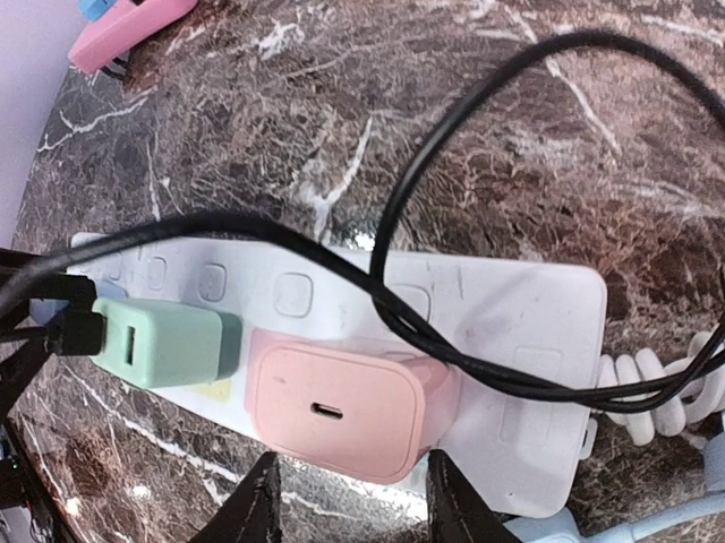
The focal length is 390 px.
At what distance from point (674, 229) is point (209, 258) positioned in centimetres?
18.7

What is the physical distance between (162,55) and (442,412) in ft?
1.050

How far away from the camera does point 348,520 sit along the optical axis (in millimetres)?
149

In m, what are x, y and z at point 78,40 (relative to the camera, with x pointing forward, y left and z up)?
(0.255, 0.255, 0.217)

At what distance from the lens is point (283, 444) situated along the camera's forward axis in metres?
0.089

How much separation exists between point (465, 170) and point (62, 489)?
440 mm

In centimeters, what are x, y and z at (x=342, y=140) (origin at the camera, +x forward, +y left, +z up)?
(17.1, 0.4, 6.0)

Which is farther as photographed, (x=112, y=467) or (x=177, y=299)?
(x=112, y=467)

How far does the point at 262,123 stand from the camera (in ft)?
0.637

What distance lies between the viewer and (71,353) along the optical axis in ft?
0.339

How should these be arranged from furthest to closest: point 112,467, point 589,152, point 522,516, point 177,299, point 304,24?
point 112,467 → point 304,24 → point 177,299 → point 589,152 → point 522,516

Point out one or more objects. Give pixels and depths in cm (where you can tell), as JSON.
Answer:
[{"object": "pink plug", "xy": [334, 410], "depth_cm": 8.5}, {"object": "strip", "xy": [510, 328], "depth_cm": 10.3}, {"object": "black cable", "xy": [426, 152]}]

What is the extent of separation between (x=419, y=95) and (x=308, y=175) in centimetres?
6.3

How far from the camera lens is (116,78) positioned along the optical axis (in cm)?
28.9

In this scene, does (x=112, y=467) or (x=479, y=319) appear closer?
(x=479, y=319)

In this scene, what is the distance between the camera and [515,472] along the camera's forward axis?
96 millimetres

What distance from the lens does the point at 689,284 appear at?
0.341 ft

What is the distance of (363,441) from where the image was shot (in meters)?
0.080
